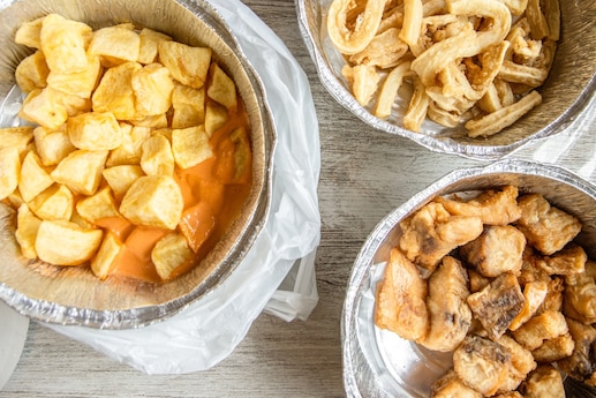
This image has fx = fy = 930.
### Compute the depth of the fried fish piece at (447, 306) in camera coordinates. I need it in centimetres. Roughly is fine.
Roughly 51 centimetres

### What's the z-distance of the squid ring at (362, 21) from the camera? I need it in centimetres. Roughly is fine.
Roughly 52 centimetres

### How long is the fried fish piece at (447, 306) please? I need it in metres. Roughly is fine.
Roughly 0.05 metres

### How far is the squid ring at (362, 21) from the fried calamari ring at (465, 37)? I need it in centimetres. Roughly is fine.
Roughly 6 centimetres

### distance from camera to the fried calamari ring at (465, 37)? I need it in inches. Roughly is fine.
Roughly 20 inches

